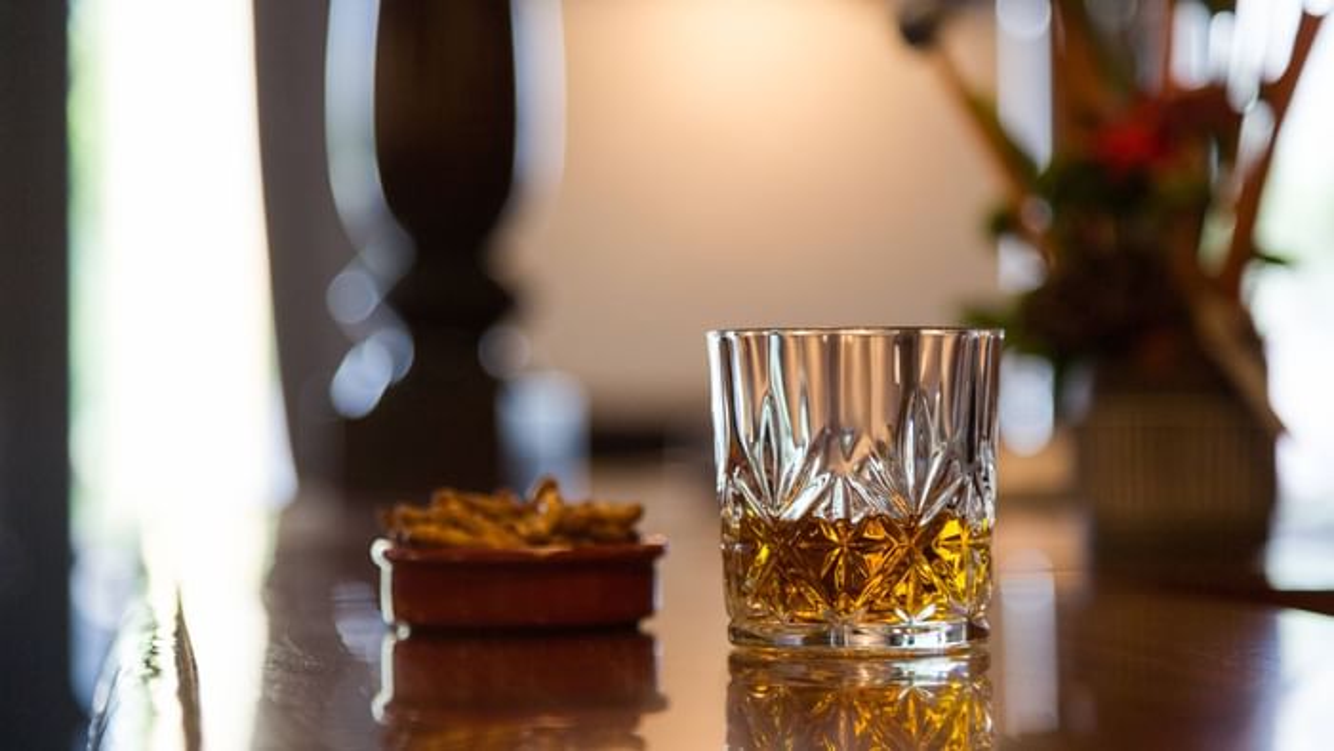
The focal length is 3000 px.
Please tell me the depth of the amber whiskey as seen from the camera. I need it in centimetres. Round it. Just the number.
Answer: 88
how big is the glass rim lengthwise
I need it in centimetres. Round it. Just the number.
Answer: 9
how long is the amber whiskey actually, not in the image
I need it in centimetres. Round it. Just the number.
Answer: 8
